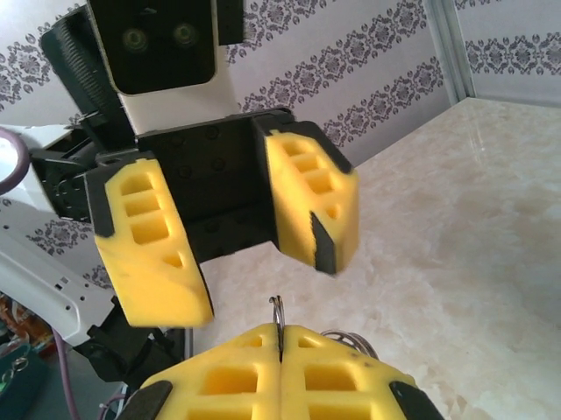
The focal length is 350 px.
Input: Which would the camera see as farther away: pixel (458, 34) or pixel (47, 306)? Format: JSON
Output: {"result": "pixel (458, 34)"}
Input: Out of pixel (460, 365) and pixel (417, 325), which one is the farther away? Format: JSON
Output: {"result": "pixel (417, 325)"}
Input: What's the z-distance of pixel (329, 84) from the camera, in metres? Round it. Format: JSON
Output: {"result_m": 0.71}
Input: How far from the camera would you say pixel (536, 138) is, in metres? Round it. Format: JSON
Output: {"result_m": 0.52}
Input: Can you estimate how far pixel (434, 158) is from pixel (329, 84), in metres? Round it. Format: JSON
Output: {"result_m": 0.26}
